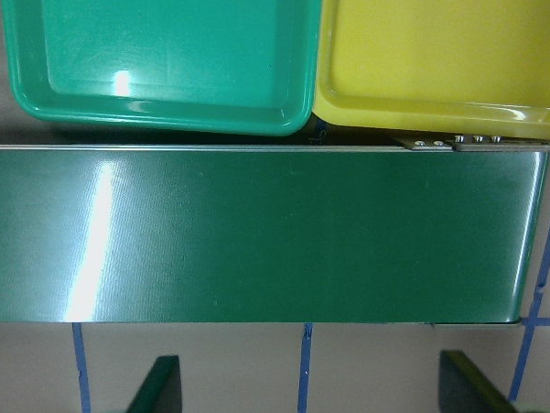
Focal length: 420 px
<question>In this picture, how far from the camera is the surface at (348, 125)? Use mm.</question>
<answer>384 mm</answer>
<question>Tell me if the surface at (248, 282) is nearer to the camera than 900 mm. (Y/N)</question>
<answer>Y</answer>
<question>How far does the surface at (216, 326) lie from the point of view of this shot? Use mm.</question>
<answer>451 mm</answer>
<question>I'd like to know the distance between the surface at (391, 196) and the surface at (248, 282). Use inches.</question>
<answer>5 in</answer>
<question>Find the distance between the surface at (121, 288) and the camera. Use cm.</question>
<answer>36 cm</answer>
